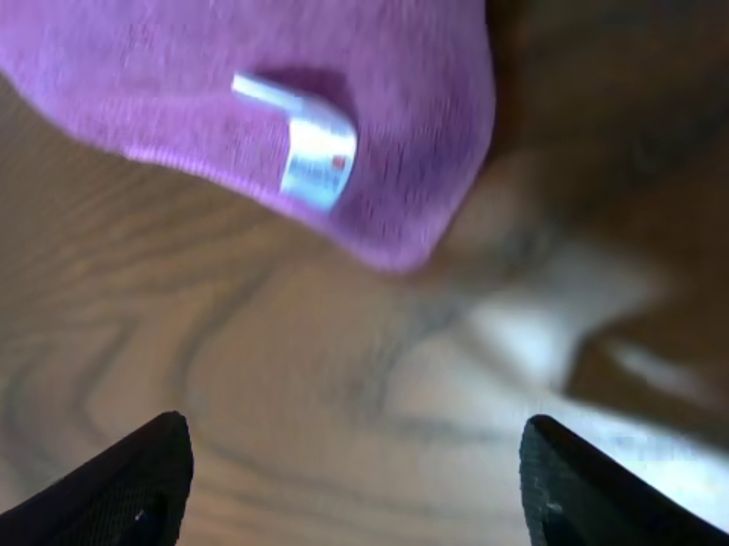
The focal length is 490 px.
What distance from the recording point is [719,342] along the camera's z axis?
8.5 centimetres

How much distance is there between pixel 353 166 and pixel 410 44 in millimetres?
27

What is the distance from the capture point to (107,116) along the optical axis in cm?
14.2

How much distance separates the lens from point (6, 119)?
0.656ft

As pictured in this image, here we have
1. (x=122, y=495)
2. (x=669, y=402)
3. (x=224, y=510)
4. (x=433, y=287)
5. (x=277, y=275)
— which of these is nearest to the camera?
(x=122, y=495)

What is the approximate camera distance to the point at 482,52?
3.60 inches

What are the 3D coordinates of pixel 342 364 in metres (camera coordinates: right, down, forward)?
(-0.006, 0.025, 0.134)

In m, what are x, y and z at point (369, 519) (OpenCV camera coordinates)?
(0.002, 0.073, 0.146)

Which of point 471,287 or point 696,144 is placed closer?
point 696,144

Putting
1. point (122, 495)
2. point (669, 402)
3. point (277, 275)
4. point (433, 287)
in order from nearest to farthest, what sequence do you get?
1. point (122, 495)
2. point (669, 402)
3. point (433, 287)
4. point (277, 275)

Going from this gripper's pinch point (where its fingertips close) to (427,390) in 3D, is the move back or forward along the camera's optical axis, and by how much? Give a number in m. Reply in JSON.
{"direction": "forward", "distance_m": 0.026}

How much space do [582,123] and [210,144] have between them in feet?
0.30

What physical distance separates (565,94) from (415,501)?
107mm

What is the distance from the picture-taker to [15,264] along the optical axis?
236 millimetres

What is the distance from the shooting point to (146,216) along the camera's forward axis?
0.540ft

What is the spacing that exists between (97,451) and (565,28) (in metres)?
0.27

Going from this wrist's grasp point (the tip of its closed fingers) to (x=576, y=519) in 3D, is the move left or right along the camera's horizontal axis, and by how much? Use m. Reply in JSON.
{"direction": "right", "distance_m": 0.035}

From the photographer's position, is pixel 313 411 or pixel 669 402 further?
pixel 313 411

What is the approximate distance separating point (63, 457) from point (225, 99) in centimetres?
25.3

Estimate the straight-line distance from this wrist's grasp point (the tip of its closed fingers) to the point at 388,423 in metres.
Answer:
0.04

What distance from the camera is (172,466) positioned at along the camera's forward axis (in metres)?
0.09

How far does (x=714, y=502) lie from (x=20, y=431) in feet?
1.19

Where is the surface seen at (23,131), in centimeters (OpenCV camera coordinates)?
(-13.9, -5.8, 19.5)

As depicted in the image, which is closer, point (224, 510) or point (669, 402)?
point (669, 402)

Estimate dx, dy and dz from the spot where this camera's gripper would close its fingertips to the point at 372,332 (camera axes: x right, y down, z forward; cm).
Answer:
(0.5, -1.9, 3.0)

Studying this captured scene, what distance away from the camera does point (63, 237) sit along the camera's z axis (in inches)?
7.94

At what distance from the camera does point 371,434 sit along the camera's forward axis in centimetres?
13.6
